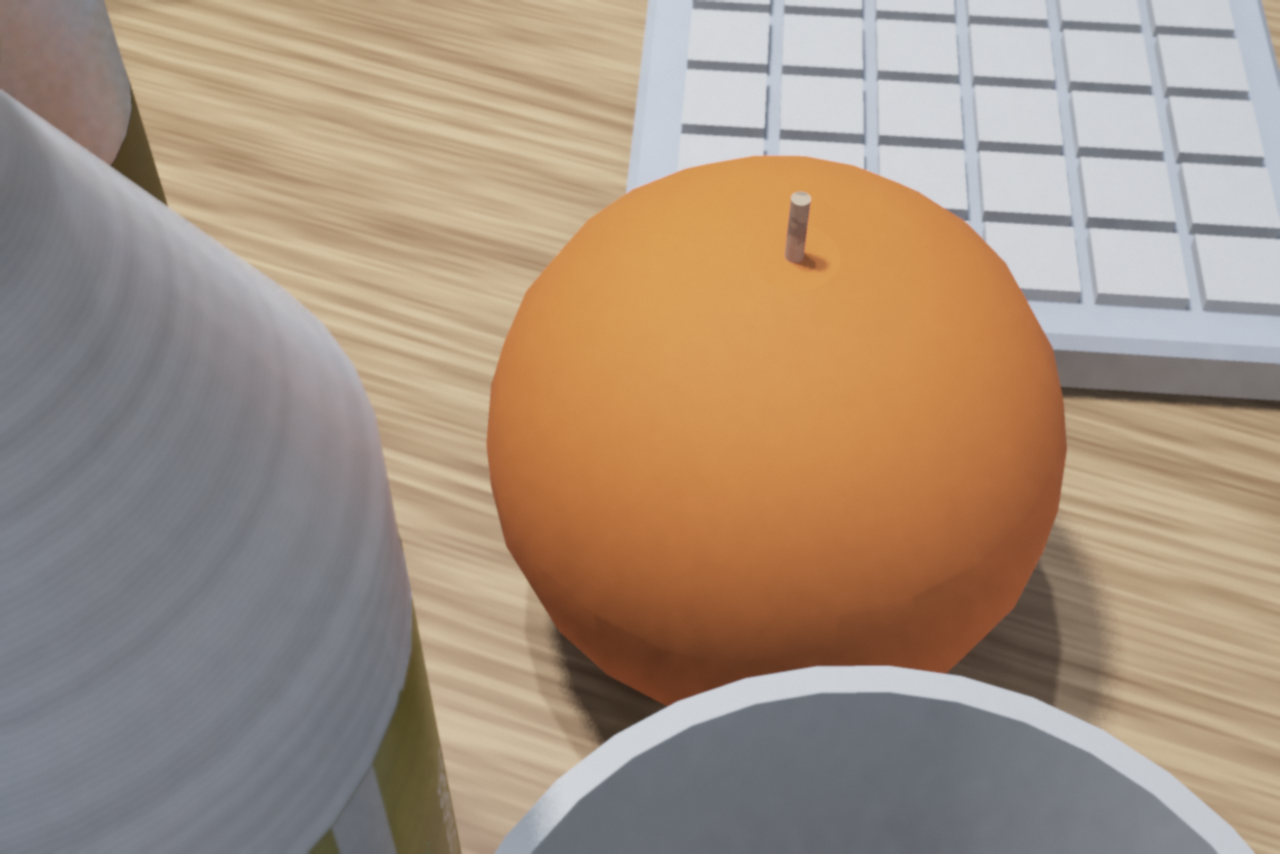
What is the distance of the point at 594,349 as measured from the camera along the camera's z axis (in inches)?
8.21

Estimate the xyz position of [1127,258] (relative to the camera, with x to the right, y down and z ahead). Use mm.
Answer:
(88, -30, 292)

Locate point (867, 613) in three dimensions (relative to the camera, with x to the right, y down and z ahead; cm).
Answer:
(2.9, 2.4, 20.5)

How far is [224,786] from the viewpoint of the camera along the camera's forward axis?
0.361 feet

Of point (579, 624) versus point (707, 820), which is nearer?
point (707, 820)

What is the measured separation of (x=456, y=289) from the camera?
309mm

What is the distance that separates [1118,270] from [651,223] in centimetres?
11.1

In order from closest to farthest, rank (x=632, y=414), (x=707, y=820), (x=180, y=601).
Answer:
(x=180, y=601) → (x=707, y=820) → (x=632, y=414)

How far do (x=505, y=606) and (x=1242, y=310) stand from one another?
0.458 ft

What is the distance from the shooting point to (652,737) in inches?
6.34

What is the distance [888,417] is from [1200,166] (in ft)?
0.456

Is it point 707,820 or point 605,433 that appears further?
point 605,433

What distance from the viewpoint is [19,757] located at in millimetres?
101

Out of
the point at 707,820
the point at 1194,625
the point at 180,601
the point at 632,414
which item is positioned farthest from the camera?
the point at 1194,625

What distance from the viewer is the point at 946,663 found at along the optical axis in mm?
221

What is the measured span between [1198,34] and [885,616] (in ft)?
0.606

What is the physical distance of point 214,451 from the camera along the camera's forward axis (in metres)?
0.107

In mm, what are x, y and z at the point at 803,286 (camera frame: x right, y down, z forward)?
(21, -18, 205)

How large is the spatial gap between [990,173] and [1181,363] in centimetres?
5.1

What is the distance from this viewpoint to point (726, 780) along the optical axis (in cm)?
17.1

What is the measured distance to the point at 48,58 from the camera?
17.5cm

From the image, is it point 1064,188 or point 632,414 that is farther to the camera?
point 1064,188
